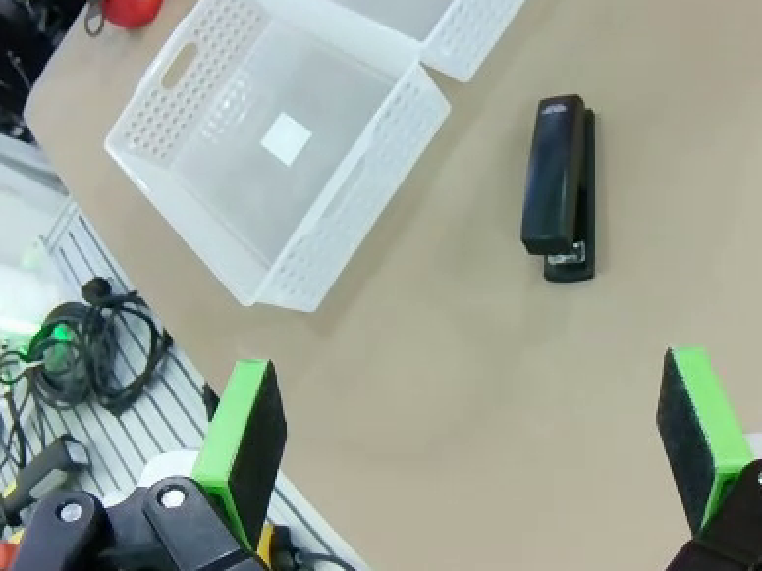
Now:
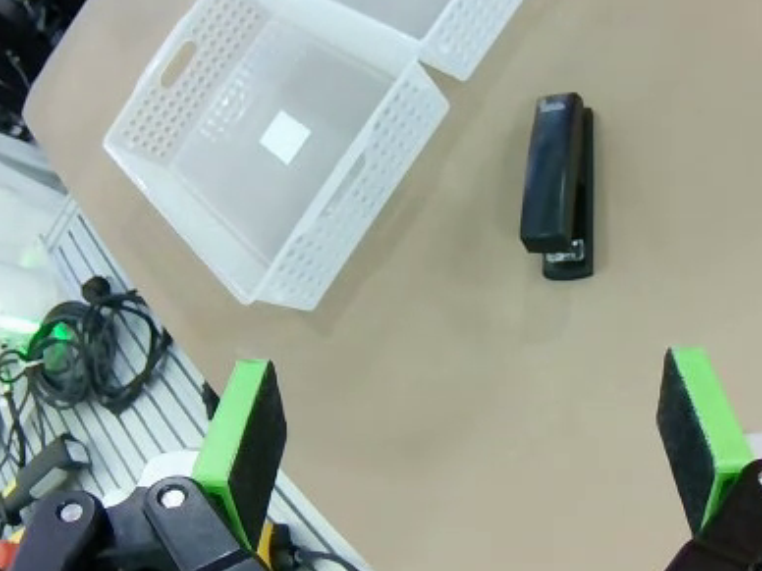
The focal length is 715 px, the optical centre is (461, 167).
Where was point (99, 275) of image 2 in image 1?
[99, 276]
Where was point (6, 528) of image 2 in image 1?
[6, 529]
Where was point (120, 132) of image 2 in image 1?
[121, 133]
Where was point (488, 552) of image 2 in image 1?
[487, 553]
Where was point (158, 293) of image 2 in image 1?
[158, 294]
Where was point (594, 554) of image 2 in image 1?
[593, 555]
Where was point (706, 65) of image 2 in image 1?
[706, 68]
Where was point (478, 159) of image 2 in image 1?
[478, 162]
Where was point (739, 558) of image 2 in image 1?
on the gripper
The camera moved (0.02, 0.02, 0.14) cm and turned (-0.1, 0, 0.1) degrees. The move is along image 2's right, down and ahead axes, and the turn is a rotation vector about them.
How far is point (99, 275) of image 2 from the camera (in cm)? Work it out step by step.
Match in image 1: (99, 276)
Lens distortion: too large to triangulate
Estimated depth ≈ 86.1 cm
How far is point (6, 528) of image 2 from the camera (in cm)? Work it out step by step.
Match in image 1: (6, 529)
Lens distortion: too large to triangulate
Estimated depth ≈ 73.9 cm
